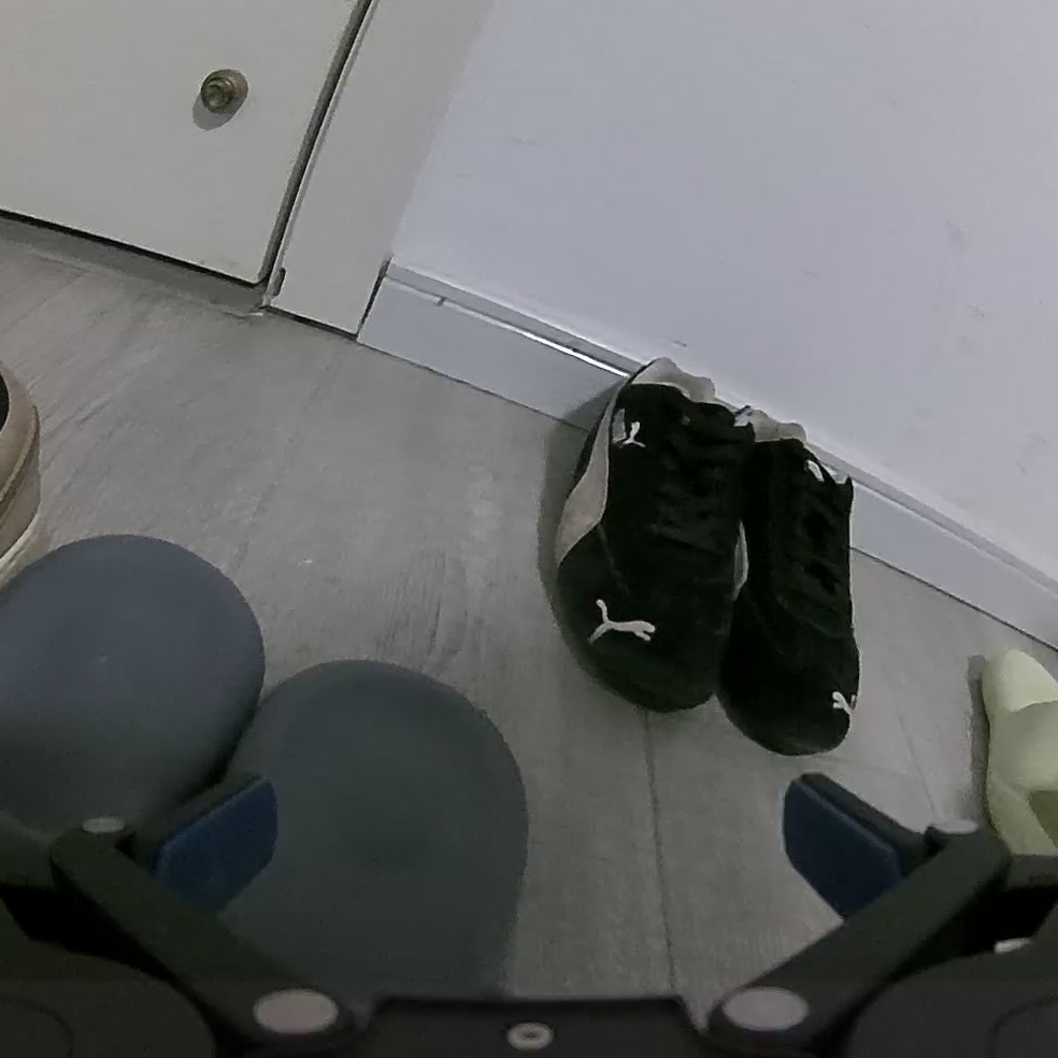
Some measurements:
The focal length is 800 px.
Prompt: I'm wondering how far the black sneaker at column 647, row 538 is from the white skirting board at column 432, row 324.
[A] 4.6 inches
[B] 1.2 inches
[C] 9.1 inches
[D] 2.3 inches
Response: [C] 9.1 inches

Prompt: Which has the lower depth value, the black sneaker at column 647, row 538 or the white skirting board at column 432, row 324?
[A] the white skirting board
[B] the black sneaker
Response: [B] the black sneaker

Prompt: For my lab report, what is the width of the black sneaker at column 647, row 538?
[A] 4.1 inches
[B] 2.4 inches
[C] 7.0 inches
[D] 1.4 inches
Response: [A] 4.1 inches

